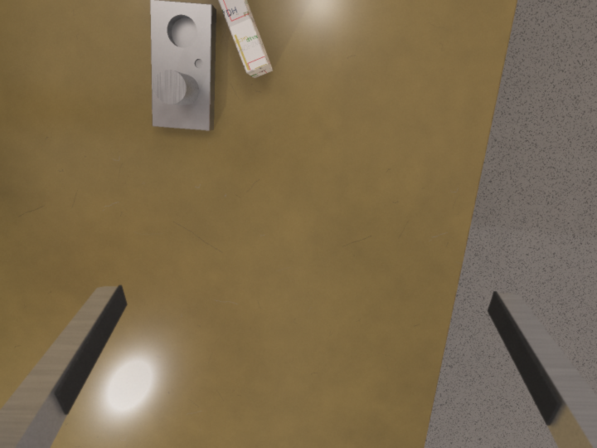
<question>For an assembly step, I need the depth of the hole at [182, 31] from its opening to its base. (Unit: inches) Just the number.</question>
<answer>0.5</answer>
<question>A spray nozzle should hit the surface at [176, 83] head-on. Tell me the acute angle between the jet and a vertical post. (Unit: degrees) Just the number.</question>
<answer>0</answer>
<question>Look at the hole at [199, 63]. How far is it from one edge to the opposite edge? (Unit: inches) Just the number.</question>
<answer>0.3</answer>
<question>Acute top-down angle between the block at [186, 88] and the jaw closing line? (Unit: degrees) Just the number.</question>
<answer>86</answer>
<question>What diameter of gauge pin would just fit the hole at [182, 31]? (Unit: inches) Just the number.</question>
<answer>1.1</answer>
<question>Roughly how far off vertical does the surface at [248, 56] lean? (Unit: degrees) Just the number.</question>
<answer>90</answer>
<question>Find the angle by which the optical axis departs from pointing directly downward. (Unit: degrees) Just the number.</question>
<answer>15</answer>
